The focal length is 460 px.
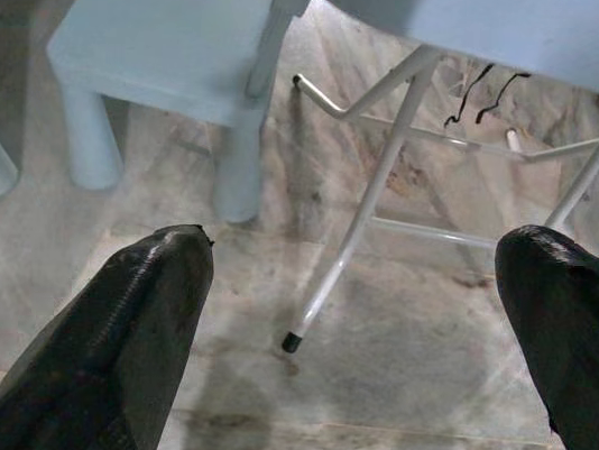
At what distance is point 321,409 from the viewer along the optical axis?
716mm

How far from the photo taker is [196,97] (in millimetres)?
563

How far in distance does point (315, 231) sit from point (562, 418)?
2.505 ft

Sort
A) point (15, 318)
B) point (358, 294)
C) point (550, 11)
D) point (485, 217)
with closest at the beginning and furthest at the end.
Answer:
point (550, 11), point (15, 318), point (358, 294), point (485, 217)

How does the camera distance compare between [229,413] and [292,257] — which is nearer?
[229,413]

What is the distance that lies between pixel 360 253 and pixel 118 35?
52.1cm

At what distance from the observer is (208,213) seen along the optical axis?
801 mm

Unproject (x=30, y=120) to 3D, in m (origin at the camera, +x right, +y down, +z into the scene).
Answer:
(-0.461, -0.179, 0.793)

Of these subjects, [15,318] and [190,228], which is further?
[15,318]

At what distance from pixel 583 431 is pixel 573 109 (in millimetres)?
1395

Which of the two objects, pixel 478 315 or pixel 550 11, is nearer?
pixel 550 11

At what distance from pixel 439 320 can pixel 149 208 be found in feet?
1.83

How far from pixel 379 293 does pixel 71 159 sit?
1.843 ft

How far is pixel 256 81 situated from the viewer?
1.882 feet

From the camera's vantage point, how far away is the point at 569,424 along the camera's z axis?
71mm

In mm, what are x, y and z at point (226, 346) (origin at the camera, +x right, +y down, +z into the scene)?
(-116, 193, 721)

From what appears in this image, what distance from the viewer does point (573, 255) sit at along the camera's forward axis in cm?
7.8

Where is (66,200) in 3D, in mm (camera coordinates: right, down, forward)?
(-380, -40, 754)

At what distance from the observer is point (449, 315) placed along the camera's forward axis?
831 mm

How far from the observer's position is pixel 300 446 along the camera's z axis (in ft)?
2.25

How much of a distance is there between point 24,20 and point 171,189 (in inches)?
17.60

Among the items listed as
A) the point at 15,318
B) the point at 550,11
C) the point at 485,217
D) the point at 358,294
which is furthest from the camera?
the point at 485,217

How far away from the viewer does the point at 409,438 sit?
0.73m
